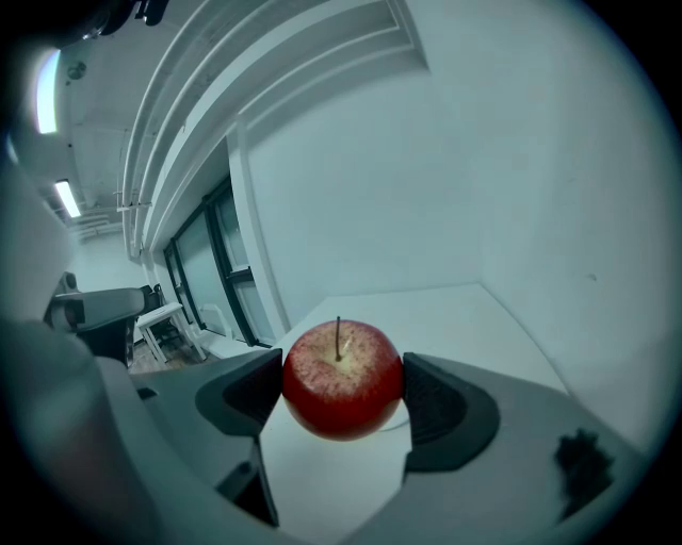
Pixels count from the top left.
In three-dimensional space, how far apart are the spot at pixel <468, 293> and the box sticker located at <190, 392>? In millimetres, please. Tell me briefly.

I'd need a view that shows the box sticker, and this one doesn't.

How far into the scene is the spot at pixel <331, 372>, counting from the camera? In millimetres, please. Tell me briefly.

The camera is 67 mm from the spot at pixel <331, 372>.

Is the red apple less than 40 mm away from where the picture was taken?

No

